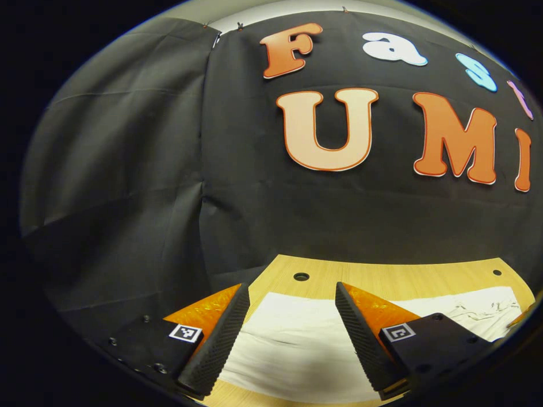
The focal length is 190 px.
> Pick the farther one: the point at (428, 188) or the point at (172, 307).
The point at (172, 307)
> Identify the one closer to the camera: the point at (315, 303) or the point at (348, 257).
The point at (315, 303)
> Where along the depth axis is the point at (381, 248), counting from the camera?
About 0.557 meters
